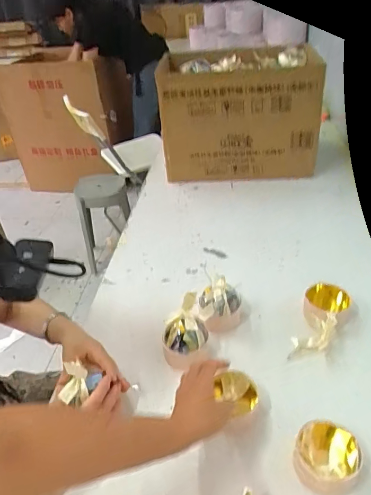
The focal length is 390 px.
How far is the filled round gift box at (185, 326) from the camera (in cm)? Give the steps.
Edge pixels: (185, 294), (205, 357)
Real size ≈ 11.4 cm
Size in pixels = √((205 − 185)² + (357 − 294)²) = 66 px
Distance from the camera = focal length × real size ÷ size in pixels = 390 × 11.4 ÷ 66 = 67.4 cm
